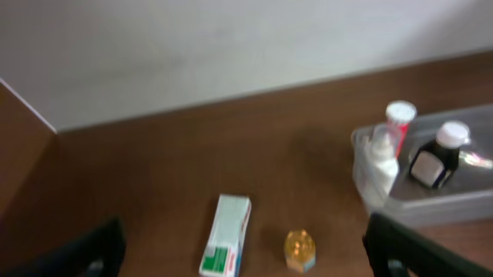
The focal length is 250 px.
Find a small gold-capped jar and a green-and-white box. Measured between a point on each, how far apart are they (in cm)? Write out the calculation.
Small gold-capped jar: pixel (300, 243), depth ≈ 32.7 cm
Green-and-white box: pixel (221, 258), depth ≈ 35.4 cm
Difference across the image ≈ 11.2 cm
Depth difference = 35.4 - 32.7 = 2.7 cm
Straight-line distance = √(difference across the image² + depth difference²) = √(11.2² + 2.7²) = 11.5 cm
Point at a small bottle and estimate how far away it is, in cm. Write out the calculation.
Position in the image: (434, 166)
Edges: (419, 181), (465, 125)
Apparent size = √((465 - 419)² + (181 - 125)²) = 72 px
Real size ≈ 10.8 cm
Depth = focal length · real size / apparent size = 250 · 10.8 / 72 = 37.5 cm
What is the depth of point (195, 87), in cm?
62.7
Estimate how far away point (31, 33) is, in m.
0.510
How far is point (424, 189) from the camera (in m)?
0.396
